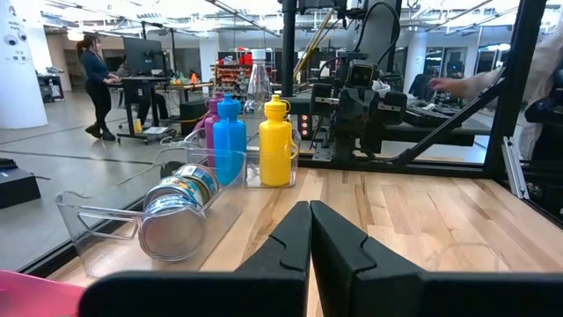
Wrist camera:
camera to the tin can @ 172,225 distance pls
Measure in centimeters. Leave out the unit.
=> 36.3
Find the true width of the tin can @ 172,225. Measure in centimeters. Leave out the unit.
=> 7.8
